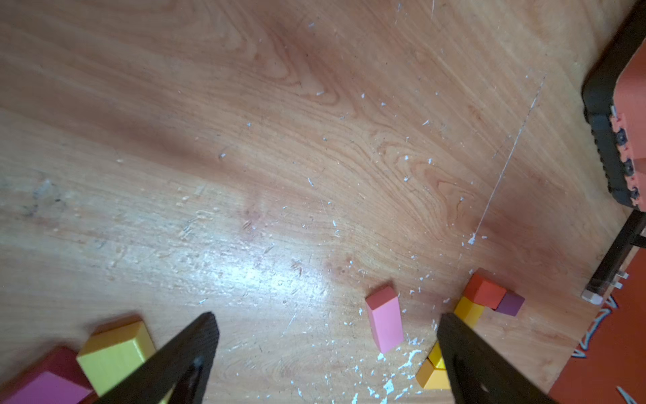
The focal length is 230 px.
If a laser pointer's dot moved from the small red block seen at (483, 291) to the magenta block seen at (384, 313) on a screen displaying this picture, would it travel left or right? -> left
To guard the magenta block seen at (384, 313) against a sideways collision with the small red block seen at (483, 291), on which side of the magenta block seen at (384, 313) should a bumper go, left or right? -> right
